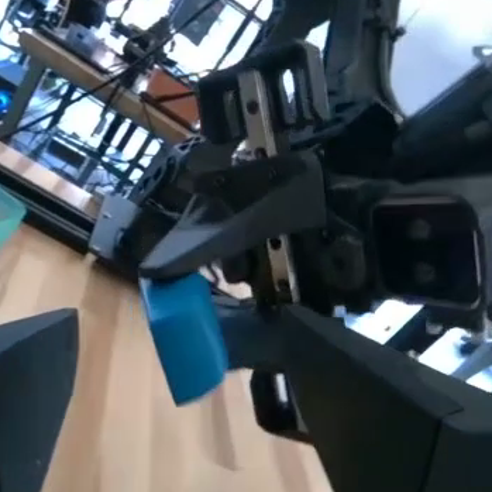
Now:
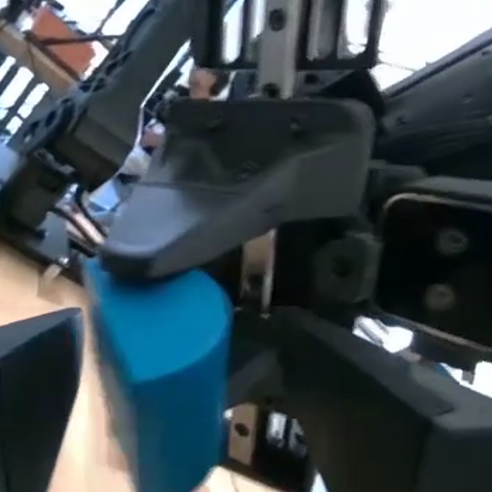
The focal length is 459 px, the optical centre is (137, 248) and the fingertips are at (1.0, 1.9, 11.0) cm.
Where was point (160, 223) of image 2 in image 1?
[175, 249]
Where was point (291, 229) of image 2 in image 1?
[299, 240]
